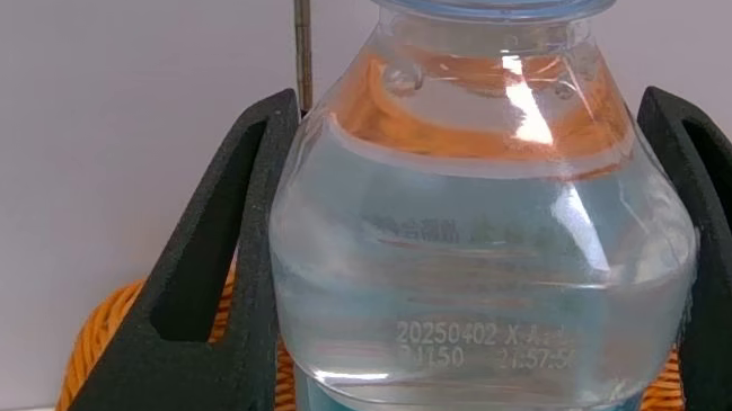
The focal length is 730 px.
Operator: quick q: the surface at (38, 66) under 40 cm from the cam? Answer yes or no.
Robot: Yes
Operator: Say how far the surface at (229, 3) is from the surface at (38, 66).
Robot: Around 6.7 cm
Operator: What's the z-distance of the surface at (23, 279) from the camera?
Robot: Around 30.6 cm
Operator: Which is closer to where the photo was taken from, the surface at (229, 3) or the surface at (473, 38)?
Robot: The surface at (473, 38)
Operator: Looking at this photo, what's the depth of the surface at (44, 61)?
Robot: Around 24.2 cm
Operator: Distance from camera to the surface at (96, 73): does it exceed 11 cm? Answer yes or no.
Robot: Yes
